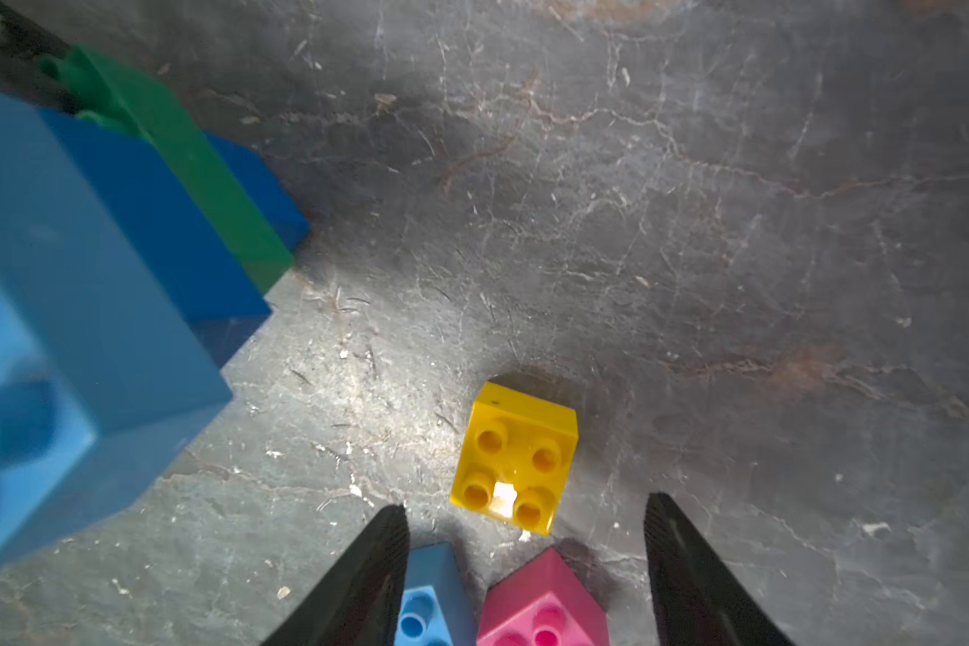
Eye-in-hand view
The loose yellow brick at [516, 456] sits 0.109 metres from the camera.
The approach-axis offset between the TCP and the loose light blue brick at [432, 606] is 0.008 metres.
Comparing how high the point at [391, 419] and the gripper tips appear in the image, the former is higher.
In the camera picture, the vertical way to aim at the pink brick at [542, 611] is down.
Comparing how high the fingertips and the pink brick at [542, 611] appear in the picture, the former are higher.
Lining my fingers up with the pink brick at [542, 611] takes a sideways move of 0.007 metres right.
